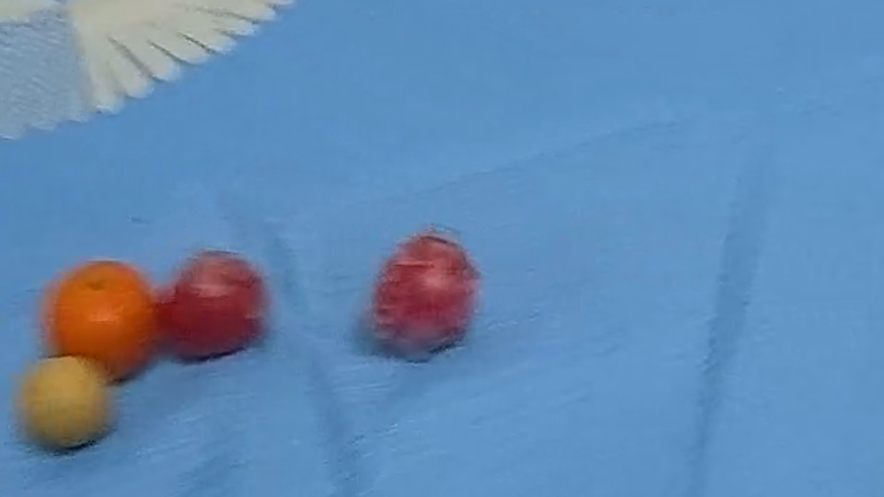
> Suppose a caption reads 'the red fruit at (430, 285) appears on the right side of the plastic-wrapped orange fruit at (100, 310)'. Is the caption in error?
no
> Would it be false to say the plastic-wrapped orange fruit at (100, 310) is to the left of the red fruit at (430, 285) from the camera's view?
no
